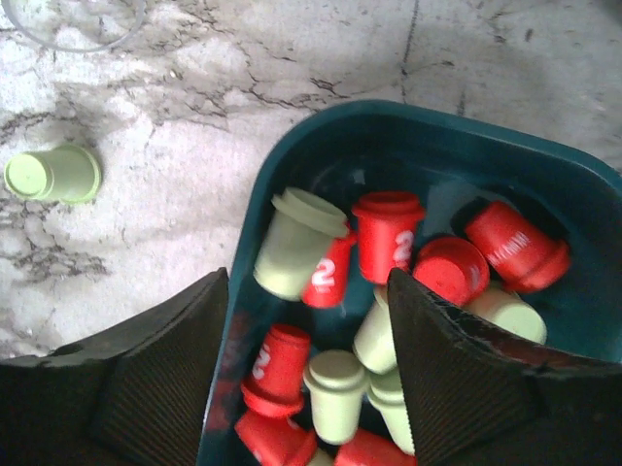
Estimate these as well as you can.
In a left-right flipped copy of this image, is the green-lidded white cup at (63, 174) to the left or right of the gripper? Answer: right
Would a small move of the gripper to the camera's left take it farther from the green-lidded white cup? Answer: no
